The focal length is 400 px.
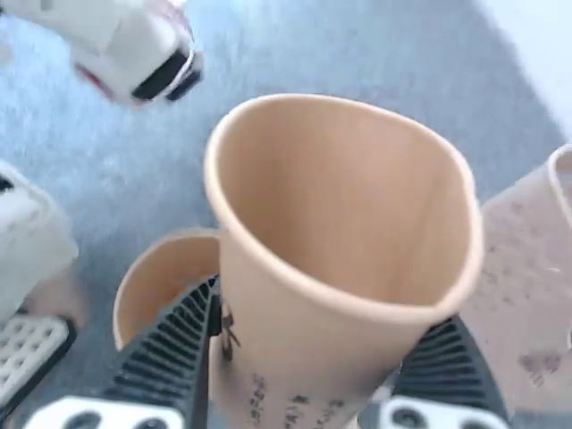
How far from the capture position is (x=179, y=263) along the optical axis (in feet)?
0.728

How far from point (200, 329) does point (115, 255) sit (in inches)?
8.46

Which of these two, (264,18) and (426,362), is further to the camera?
(264,18)

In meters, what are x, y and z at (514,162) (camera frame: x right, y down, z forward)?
(0.225, -0.054, 0.415)

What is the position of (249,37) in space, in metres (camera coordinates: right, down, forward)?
(-0.044, -0.172, 0.392)

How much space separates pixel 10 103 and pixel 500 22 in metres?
0.516

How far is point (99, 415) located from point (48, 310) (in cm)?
23.5

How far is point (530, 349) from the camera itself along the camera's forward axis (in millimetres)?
262

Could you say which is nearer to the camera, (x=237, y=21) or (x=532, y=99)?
(x=237, y=21)

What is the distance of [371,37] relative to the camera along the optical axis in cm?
43.1

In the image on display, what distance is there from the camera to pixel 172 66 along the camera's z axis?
0.199 metres

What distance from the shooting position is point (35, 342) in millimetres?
249

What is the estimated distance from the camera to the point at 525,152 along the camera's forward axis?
42.5cm

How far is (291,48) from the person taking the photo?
1.313 ft

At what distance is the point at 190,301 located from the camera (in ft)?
0.363

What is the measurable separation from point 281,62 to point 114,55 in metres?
0.228

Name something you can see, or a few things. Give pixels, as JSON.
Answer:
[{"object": "paper cup", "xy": [344, 232]}]
